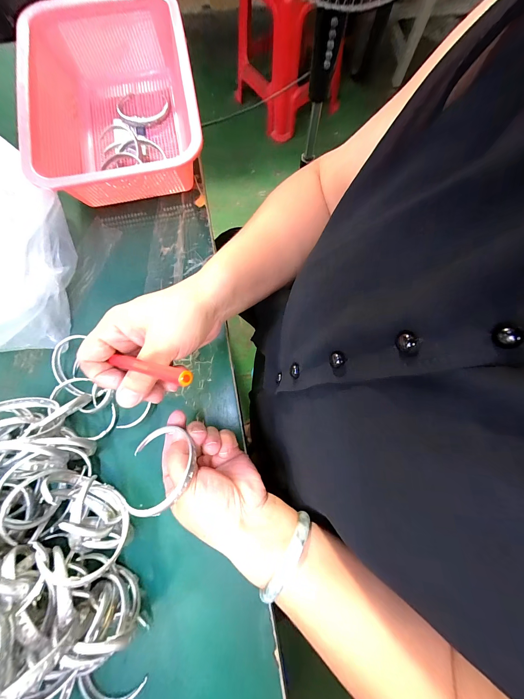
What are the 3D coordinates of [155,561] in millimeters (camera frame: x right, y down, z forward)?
(-104, 207, 282)

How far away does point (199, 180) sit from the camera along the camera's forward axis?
364 mm

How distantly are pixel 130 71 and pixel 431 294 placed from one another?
530 millimetres

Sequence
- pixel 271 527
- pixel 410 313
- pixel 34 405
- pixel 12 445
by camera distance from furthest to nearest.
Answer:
pixel 34 405 > pixel 12 445 > pixel 271 527 > pixel 410 313

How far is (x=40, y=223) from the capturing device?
0.304m

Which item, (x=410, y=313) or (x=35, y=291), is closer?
(x=410, y=313)

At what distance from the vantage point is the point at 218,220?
1080 mm

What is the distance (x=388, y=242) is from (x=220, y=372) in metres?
0.217

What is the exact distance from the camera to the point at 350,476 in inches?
7.19

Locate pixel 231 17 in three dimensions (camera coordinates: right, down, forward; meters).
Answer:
(-0.138, -1.559, 1.222)

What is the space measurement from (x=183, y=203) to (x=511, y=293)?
362mm

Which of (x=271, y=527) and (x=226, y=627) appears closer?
(x=271, y=527)

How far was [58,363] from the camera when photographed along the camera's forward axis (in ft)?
0.995

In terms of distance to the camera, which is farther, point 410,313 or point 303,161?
point 303,161

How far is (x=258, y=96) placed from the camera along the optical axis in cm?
113.0

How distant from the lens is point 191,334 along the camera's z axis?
8.22 inches

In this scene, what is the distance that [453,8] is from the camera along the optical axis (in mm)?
1308

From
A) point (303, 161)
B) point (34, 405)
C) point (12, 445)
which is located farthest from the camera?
point (303, 161)

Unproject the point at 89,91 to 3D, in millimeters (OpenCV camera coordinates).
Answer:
(-243, -364, 378)

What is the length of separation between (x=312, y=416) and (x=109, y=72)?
0.545m

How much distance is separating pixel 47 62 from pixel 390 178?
17.41 inches

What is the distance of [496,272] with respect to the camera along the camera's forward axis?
118 mm

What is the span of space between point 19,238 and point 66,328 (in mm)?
103
